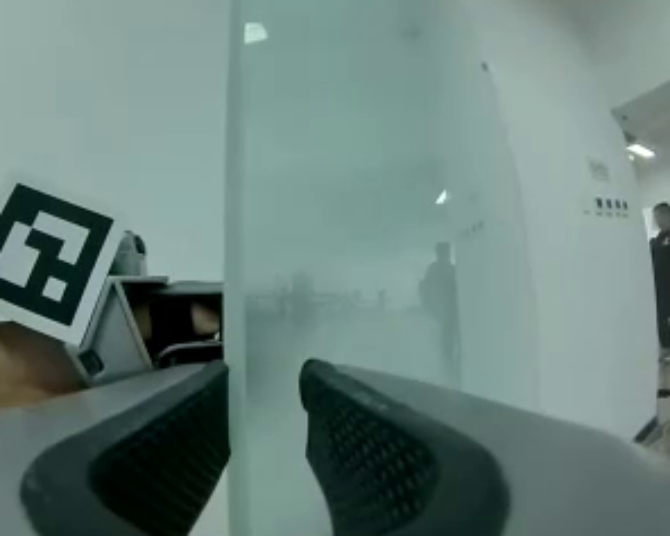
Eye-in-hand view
farther target (the surface at (x=569, y=48), the surface at (x=96, y=5)): the surface at (x=569, y=48)
the surface at (x=16, y=234) z distance from camera: 11.0 centimeters
the surface at (x=569, y=48)–the surface at (x=16, y=234) distance: 269.1 centimeters
camera-to-surface at (x=5, y=12) distance: 52.8 centimeters
depth of the surface at (x=139, y=353): 13.4 centimeters
the surface at (x=116, y=75) depth estimate: 70.2 centimeters
